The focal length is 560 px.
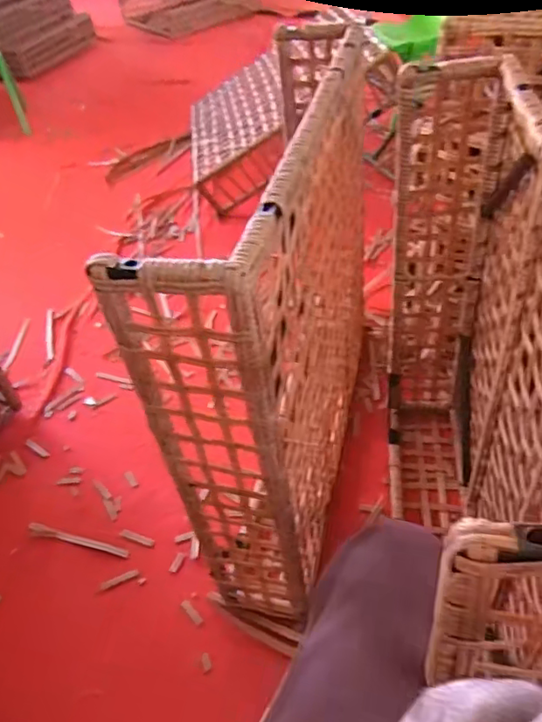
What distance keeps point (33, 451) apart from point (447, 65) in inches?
37.98

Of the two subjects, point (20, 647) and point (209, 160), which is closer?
point (20, 647)

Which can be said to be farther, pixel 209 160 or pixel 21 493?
pixel 209 160

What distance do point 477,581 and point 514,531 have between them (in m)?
0.031

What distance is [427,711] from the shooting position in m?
0.255

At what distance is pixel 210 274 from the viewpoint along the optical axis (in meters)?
0.410

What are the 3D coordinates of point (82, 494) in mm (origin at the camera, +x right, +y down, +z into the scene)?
(-346, 245, 1039)

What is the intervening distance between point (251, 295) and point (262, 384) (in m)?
0.095

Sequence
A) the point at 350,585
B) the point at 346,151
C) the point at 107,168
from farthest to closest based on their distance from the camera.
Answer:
the point at 107,168 → the point at 346,151 → the point at 350,585

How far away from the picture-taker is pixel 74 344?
52.42 inches

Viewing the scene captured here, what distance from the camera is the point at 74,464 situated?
3.564 feet

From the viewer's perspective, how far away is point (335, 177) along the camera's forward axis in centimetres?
69.9

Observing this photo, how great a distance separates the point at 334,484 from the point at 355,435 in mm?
117

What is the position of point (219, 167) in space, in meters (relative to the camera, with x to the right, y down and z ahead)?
(-0.149, -0.566, 1.649)

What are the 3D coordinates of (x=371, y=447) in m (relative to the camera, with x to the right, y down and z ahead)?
(0.182, 0.159, 1.029)

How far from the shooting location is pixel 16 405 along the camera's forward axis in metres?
1.184

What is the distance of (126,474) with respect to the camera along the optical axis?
3.433ft

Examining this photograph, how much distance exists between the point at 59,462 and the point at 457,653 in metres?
0.930

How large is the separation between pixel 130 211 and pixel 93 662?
1.320 metres

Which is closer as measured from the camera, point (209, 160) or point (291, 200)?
point (291, 200)

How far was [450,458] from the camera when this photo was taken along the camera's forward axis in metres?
1.027

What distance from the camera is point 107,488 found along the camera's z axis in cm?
103.7

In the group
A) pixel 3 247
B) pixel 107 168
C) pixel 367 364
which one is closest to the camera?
pixel 367 364
